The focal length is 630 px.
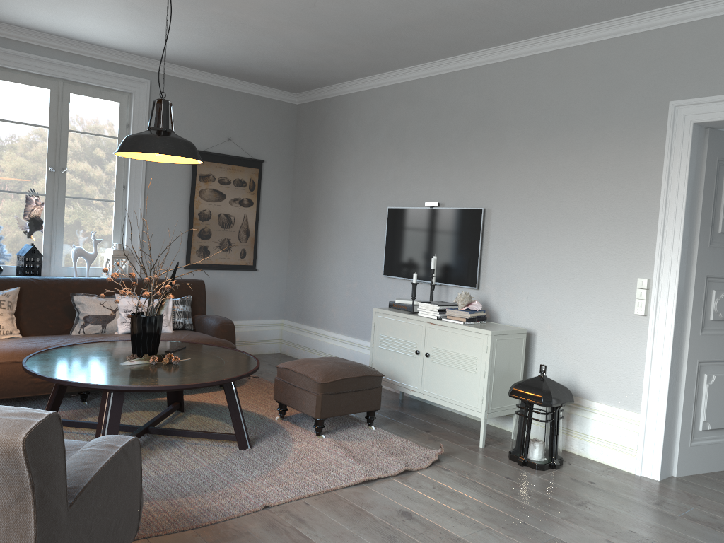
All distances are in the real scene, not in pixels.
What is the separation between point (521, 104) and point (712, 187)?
4.57 ft

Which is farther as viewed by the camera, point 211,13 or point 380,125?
point 380,125

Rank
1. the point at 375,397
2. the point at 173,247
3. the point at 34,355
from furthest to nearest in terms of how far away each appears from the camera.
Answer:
the point at 173,247 → the point at 375,397 → the point at 34,355

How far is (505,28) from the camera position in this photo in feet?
13.6

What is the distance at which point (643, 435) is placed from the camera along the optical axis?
3.70 meters

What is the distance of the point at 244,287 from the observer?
643 centimetres

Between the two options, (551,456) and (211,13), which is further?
(211,13)

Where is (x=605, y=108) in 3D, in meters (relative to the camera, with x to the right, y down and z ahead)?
(1.54, -1.01, 3.97)

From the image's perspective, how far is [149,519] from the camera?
8.90 feet

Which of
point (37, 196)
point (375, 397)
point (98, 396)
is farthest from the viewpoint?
point (37, 196)

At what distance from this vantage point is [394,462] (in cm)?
356

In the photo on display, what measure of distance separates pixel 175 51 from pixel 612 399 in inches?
169

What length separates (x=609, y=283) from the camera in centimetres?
393

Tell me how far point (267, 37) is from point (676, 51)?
9.15 ft

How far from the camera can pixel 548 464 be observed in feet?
12.1

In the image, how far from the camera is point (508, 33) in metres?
4.25

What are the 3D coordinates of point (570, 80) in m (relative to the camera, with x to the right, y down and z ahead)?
(1.39, -1.24, 4.16)

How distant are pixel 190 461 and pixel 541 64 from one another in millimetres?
3414

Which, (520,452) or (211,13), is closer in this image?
(520,452)

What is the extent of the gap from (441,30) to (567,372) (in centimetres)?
245

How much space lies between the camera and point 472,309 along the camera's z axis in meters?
4.28

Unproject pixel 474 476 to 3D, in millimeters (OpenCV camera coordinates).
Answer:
(629, 1171, 3517)

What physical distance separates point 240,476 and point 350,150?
3.52m
